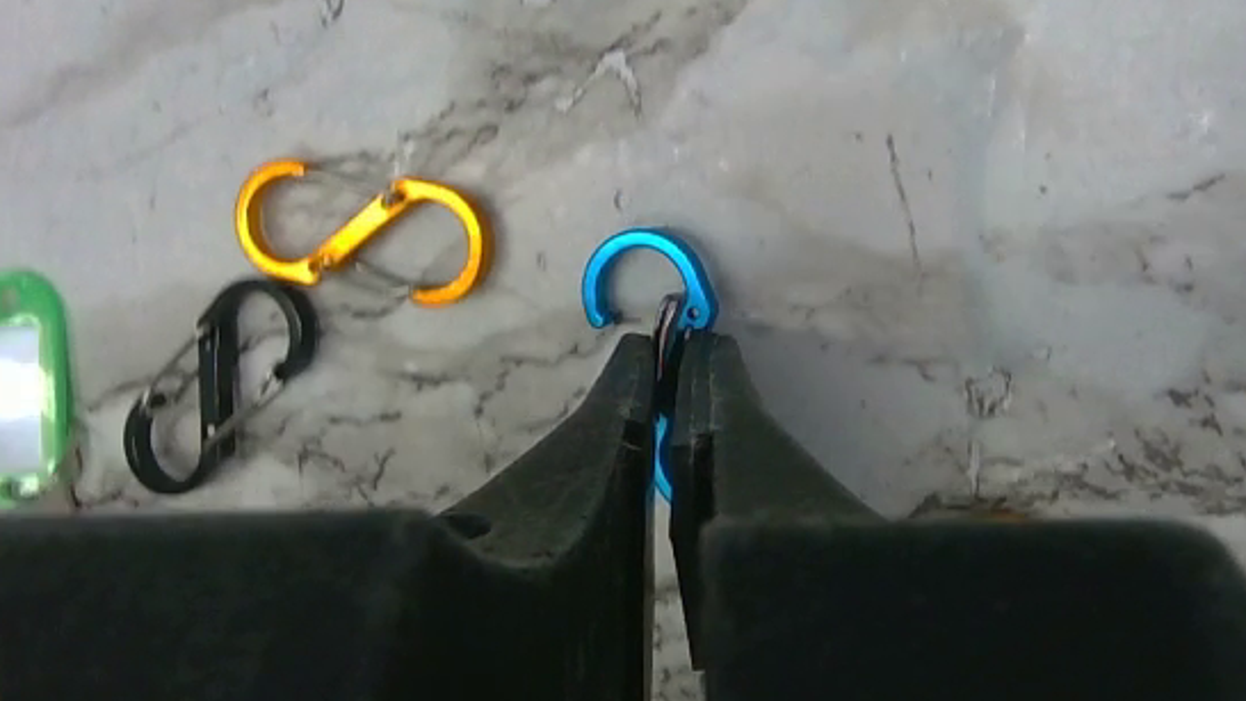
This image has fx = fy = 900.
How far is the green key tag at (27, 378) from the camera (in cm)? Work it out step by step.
Real size ~ 4.7 cm
Edge pixels: (27, 272), (27, 498)
Apparent size = 498 - 272 = 226 px
Depth = focal length * real size / apparent size = 900 * 4.7 / 226 = 18.7 cm
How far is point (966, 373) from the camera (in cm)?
14.7
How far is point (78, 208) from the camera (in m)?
0.183
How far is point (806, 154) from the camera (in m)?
0.150
